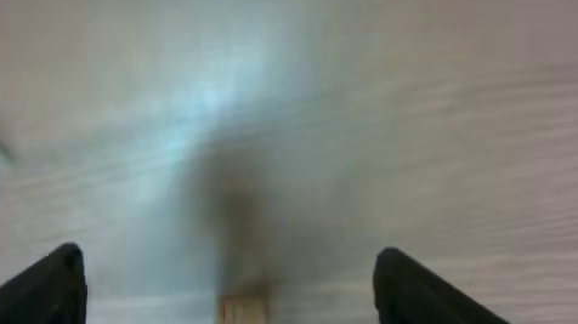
Quick one: in the hand's frame, is the tower up or down from the tool line, and how far?
=> I'd say 0.13 meters down.
How far must the jaws travel forward to reach the level of the tower?
=> Around 0.09 meters forward.
